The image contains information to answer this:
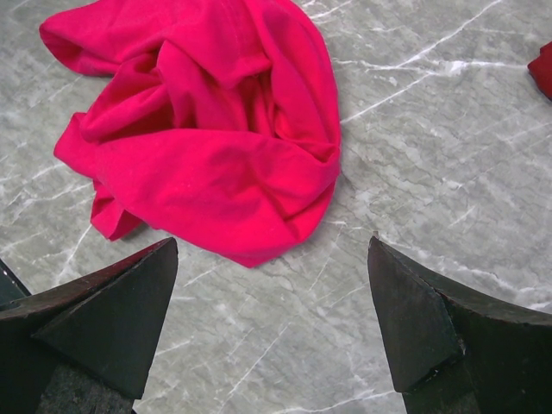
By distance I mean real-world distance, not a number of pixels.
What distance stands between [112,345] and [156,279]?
1.32 inches

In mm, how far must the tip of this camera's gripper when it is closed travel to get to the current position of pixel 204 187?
123

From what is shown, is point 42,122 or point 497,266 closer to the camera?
point 497,266

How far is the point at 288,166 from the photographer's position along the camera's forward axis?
0.863 ft

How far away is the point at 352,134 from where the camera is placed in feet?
0.998

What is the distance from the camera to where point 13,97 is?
0.345m

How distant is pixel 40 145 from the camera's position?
0.339 meters

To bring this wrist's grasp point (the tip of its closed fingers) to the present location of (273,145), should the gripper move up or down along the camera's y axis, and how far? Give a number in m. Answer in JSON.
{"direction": "up", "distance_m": 0.064}

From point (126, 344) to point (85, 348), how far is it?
0.021m

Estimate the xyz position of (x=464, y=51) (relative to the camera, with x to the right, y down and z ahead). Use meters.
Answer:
(0.160, -0.136, 0.296)

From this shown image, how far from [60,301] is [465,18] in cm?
35.9

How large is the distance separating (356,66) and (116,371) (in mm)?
295

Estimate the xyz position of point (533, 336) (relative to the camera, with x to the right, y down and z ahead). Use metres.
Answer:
(0.037, 0.019, 0.049)

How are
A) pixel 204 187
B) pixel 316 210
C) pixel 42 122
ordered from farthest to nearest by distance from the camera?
pixel 42 122 > pixel 316 210 > pixel 204 187

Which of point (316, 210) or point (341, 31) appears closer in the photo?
point (316, 210)

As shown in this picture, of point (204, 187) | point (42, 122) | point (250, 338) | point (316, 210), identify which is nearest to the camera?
point (204, 187)

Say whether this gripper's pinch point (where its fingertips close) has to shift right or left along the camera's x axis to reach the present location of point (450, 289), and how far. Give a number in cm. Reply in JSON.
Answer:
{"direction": "right", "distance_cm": 5.0}

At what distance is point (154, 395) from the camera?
0.316 metres

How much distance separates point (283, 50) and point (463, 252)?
225mm

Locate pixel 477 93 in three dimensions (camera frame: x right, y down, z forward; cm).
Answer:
(17.0, -9.7, 29.4)

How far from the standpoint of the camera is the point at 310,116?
26.8 cm

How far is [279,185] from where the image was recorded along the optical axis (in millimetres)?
270

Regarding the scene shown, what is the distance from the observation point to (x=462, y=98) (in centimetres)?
29.5

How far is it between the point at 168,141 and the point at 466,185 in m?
0.250

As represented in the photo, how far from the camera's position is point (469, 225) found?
29.0cm

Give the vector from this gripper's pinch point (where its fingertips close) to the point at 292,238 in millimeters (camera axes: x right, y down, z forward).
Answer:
(14, 8, 125)
